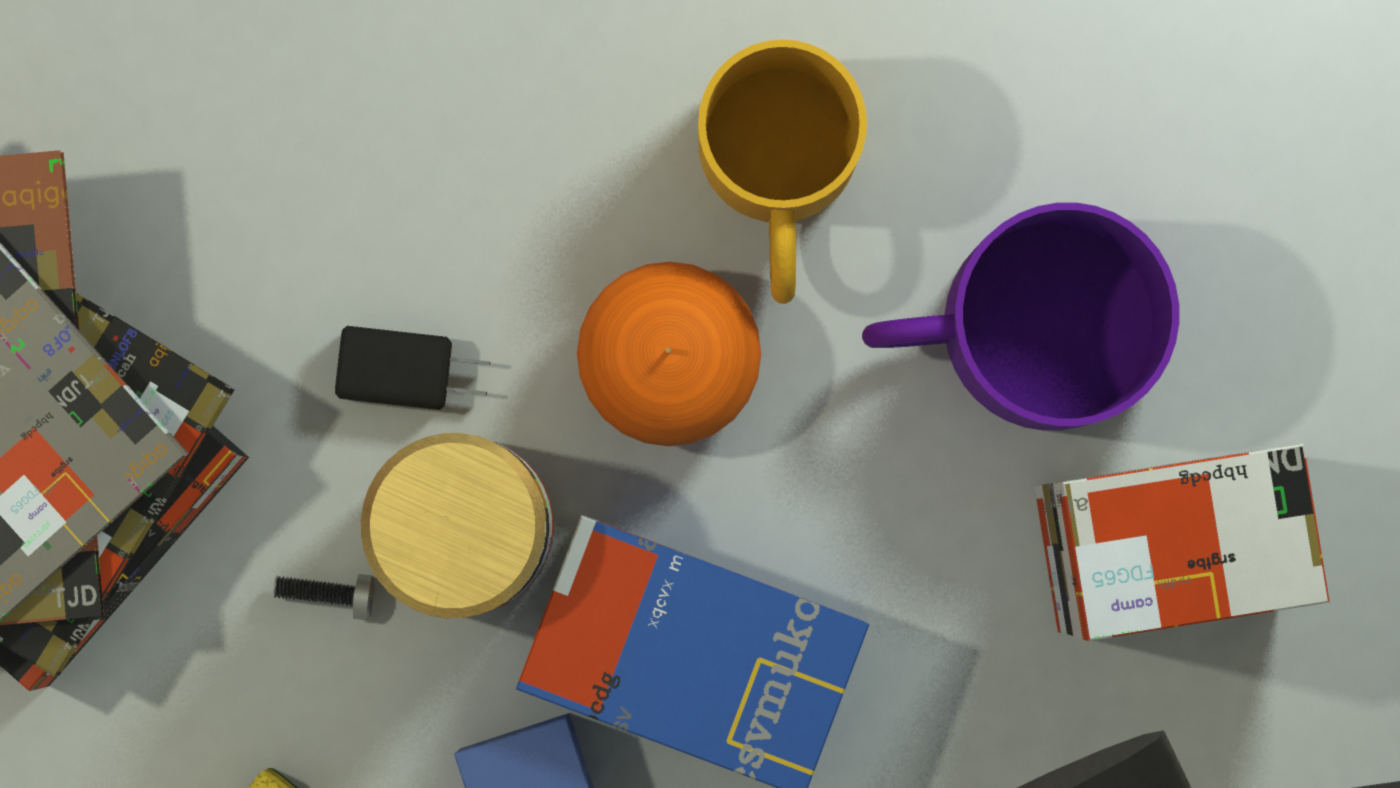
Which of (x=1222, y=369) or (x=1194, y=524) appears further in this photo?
(x=1222, y=369)

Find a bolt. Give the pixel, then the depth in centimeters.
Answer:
(330, 593), 194.5 centimeters

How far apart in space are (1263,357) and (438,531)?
36.7cm

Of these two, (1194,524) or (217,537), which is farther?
(217,537)

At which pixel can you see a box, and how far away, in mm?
(1182, 543), 1803 mm

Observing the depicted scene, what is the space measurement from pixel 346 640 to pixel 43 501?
0.16m

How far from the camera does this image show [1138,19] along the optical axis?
196.5 centimetres

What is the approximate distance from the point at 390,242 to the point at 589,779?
24.2 cm

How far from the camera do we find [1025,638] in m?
1.96

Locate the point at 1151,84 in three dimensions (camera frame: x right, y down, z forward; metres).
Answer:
(0.191, -0.131, 1.964)

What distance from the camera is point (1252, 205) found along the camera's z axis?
1963 millimetres

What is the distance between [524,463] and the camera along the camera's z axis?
1.89 meters

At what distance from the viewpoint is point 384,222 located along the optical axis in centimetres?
196.2

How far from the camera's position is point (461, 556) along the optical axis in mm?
1848

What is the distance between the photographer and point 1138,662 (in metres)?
1.96

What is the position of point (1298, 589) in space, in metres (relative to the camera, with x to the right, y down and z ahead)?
(0.233, 0.076, 1.803)

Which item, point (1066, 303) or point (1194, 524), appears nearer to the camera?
point (1194, 524)

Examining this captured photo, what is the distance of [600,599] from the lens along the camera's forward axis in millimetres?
1889

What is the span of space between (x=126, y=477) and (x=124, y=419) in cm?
2.3
